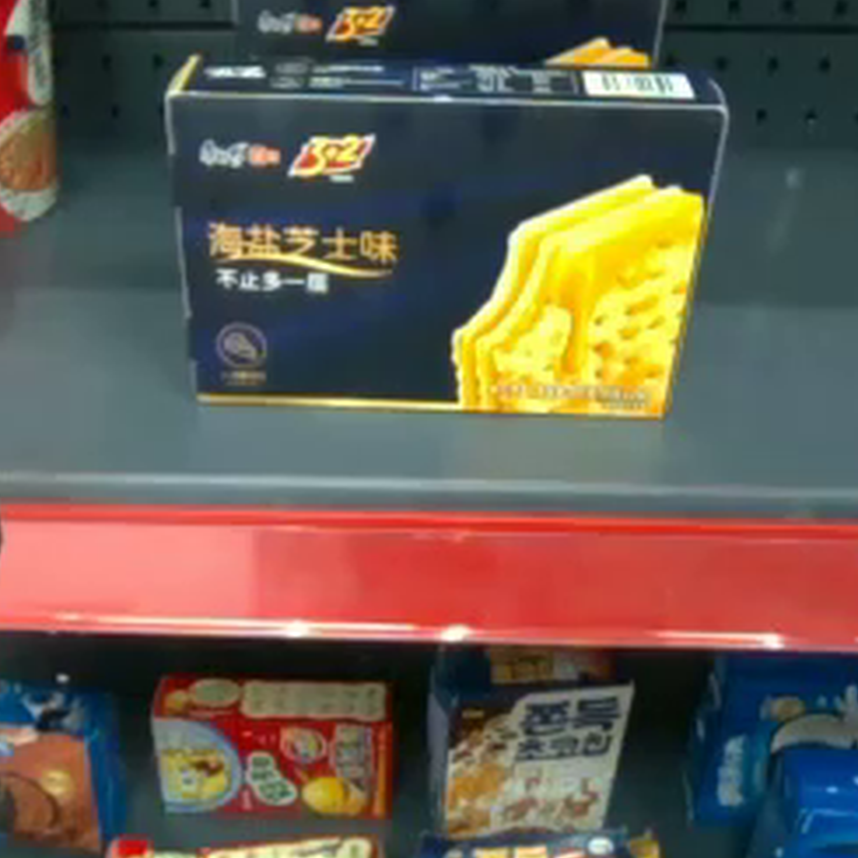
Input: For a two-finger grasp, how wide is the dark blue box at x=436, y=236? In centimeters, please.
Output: 10.2
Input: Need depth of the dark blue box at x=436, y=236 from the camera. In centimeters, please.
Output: 34.6
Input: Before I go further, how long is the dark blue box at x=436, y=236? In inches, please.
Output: 6.0
